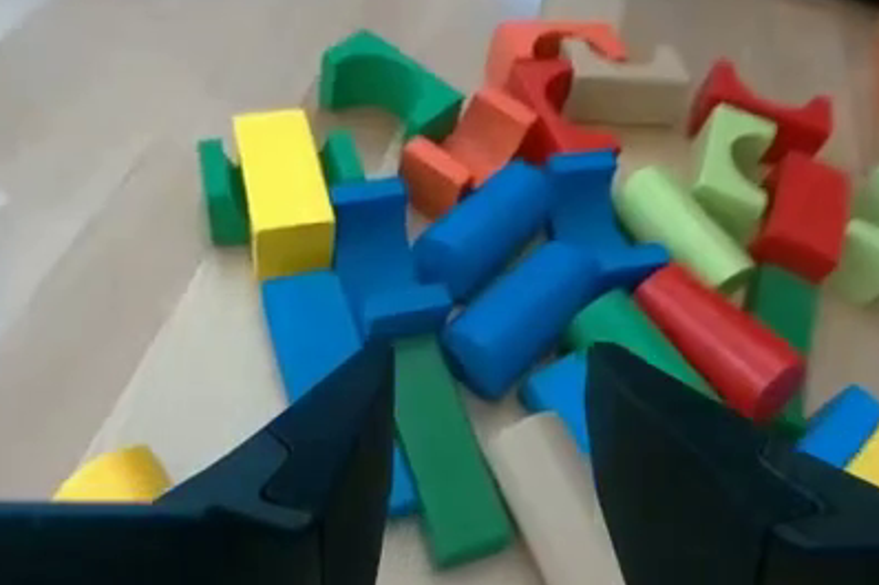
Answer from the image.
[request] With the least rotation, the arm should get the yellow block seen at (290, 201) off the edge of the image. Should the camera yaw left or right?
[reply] Right.
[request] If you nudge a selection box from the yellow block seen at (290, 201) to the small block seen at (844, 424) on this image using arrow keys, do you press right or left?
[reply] Right.
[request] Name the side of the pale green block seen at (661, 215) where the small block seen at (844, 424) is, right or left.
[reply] Right.
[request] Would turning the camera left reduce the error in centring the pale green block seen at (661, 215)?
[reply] No.
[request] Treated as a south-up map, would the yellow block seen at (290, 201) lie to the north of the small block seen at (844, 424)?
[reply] No.
